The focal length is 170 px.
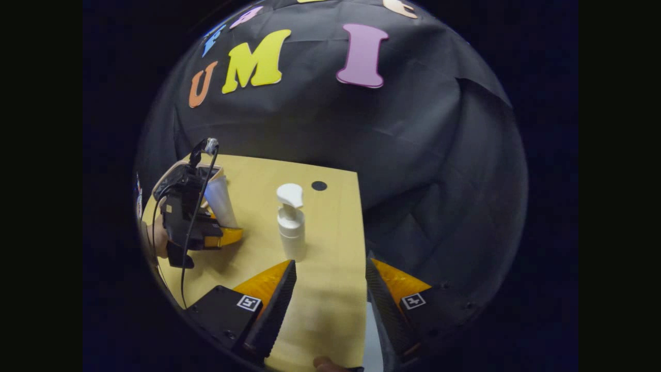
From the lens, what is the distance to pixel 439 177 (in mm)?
638

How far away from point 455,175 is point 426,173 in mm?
142

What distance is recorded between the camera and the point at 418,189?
0.71 meters

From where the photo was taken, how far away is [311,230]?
41.3cm

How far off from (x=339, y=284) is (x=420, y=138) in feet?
2.08

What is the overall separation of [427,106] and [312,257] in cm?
69.3

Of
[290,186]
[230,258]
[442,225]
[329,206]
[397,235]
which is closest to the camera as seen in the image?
[290,186]

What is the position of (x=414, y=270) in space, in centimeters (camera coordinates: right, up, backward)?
(44.6, -50.3, -70.1)

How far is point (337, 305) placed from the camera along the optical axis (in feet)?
0.82

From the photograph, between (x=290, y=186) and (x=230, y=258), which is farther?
(x=230, y=258)

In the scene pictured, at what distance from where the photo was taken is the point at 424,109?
485mm

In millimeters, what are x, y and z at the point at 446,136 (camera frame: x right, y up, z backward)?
(487, 256, -536)

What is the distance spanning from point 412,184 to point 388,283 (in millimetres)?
705

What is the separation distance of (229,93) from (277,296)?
2.715 ft

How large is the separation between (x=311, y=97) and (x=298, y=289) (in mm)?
648

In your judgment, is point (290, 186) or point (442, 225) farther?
point (442, 225)

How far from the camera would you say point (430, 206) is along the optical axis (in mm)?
682

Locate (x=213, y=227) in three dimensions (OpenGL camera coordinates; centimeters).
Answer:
(-21.2, -7.8, -22.5)

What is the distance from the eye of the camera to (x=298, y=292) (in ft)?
0.87

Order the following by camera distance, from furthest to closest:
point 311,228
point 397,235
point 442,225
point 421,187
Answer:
point 397,235, point 421,187, point 442,225, point 311,228

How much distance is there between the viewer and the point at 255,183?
542mm

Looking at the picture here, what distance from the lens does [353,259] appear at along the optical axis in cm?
35.6

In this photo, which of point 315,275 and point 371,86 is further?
point 371,86
